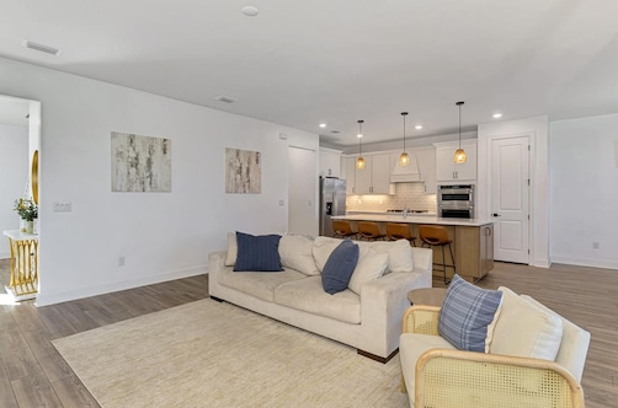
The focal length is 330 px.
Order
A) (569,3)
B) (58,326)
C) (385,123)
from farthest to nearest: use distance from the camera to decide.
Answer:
1. (385,123)
2. (58,326)
3. (569,3)

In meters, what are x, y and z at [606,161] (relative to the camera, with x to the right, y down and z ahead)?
(5.28, -0.75, 5.98)

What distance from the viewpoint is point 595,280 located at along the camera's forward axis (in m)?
5.05

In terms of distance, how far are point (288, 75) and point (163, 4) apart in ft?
5.68

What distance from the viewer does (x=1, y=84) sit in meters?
3.57

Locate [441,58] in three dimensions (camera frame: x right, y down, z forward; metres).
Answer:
(1.38, -1.52, 3.50)

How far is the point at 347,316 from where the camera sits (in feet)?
9.04

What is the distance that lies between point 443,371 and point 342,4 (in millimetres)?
2525

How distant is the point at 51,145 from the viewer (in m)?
3.90

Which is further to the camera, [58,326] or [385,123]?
[385,123]

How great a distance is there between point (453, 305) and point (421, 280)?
1173 mm

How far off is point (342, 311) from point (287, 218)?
172 inches

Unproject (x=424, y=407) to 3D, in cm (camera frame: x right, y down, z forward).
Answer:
(53, 94, 154)

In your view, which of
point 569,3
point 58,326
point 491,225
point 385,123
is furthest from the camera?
point 385,123

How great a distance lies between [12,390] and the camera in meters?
2.20

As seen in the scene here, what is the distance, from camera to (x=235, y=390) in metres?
2.22

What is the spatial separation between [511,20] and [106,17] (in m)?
3.32

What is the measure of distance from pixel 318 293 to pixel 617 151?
6.27 m

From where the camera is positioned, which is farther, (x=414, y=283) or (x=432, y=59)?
(x=432, y=59)

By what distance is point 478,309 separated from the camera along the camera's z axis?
178 centimetres

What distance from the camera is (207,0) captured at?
2503mm

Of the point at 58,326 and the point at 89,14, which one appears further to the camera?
the point at 58,326

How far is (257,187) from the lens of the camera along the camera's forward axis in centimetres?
635
